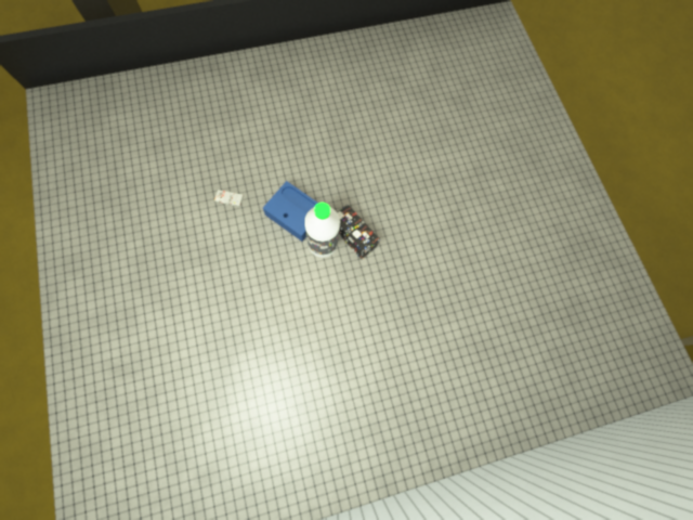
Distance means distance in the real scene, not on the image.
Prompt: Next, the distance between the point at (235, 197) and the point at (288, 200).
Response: 13 centimeters

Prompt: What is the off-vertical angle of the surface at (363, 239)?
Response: 89 deg

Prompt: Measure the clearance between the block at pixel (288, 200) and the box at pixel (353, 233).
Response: 3 centimeters

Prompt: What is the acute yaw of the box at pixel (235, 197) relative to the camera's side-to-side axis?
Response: 11 deg

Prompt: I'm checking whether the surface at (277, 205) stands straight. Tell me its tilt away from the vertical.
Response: 90 deg

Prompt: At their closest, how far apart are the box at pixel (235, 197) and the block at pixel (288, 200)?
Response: 6 centimeters

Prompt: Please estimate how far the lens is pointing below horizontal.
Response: 73 deg

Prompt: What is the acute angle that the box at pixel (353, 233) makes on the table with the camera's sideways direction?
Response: 49 deg

